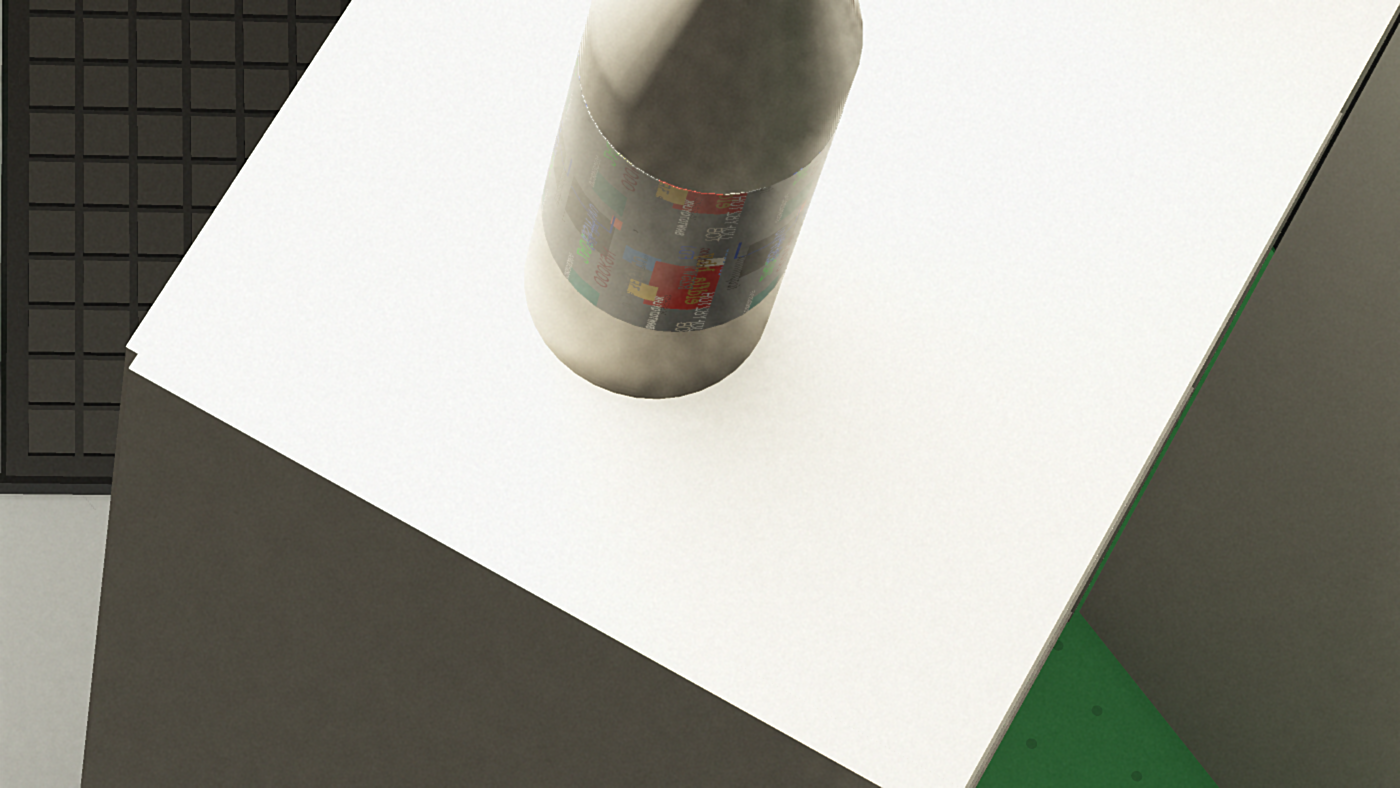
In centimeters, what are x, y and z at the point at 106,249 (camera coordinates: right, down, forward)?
(-20.8, -5.1, 199.7)

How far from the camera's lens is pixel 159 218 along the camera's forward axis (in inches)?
78.92

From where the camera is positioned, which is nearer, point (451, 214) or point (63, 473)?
point (451, 214)

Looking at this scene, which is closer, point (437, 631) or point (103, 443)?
point (437, 631)

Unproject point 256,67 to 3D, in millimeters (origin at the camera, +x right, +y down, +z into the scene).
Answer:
(-159, -117, 2036)

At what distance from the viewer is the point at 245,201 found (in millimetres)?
1356

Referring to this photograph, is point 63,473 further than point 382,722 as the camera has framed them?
Yes

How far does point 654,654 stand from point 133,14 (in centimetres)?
76.5

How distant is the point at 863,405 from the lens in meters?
1.357

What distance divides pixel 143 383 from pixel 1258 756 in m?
0.699

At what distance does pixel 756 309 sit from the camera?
4.339 feet

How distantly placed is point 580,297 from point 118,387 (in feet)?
2.245

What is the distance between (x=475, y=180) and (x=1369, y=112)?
36.2 cm

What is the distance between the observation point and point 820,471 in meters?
1.349

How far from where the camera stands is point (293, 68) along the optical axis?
6.686 feet

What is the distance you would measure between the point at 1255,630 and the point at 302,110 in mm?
612

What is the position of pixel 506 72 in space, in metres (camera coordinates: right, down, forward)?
(-0.047, -0.078, 1.379)

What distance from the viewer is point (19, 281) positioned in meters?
1.991

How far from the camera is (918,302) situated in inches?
53.91

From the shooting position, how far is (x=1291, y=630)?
1.867 meters

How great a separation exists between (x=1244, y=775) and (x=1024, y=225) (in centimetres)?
61.8
